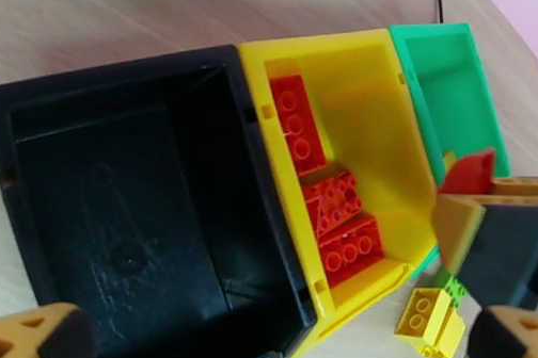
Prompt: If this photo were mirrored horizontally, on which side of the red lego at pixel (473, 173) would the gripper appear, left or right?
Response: Right.

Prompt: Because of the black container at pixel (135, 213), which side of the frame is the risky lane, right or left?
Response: Left.

